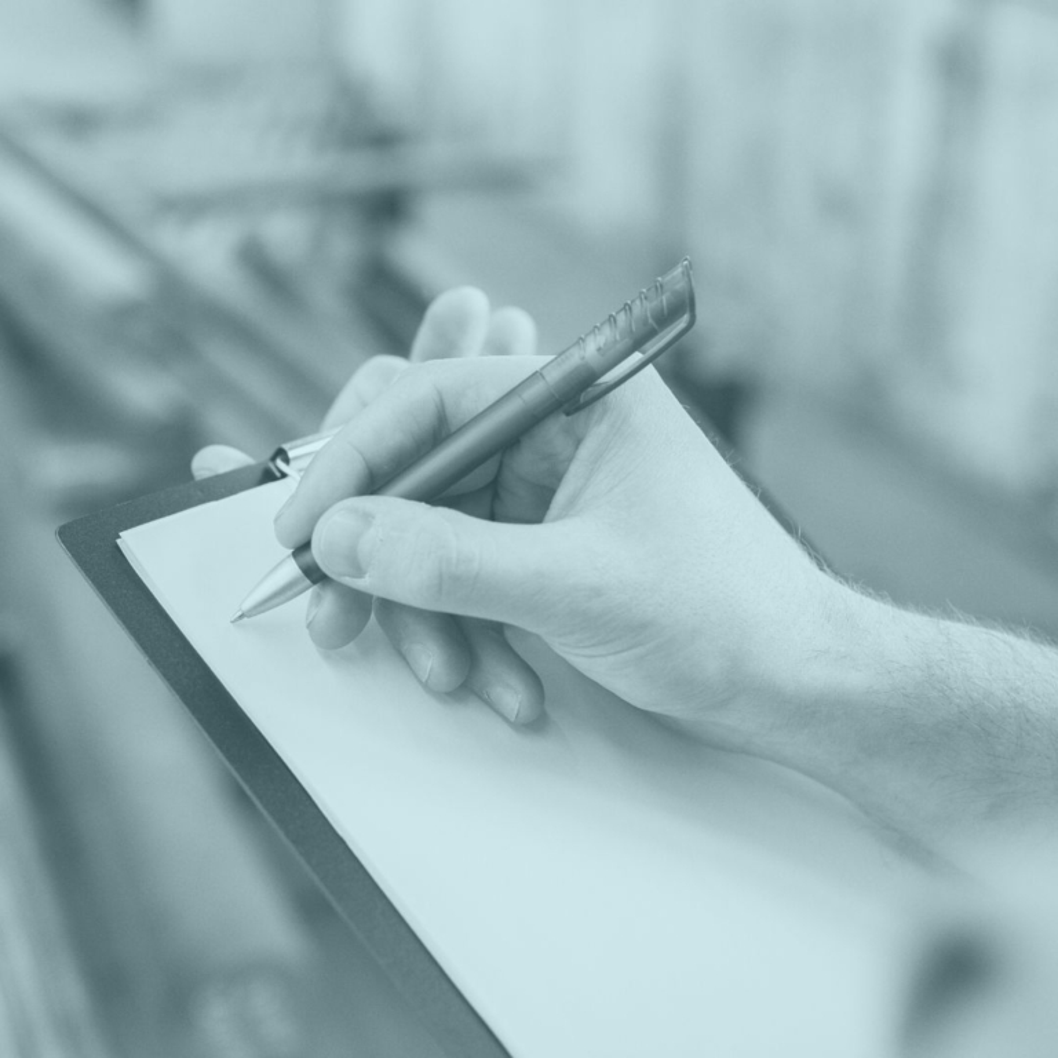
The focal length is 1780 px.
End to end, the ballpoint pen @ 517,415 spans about 132 millimeters.
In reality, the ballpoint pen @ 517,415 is 10 millimeters wide.
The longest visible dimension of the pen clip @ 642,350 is 41 millimeters.
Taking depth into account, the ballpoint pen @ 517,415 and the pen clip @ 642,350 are 33 millimeters apart.
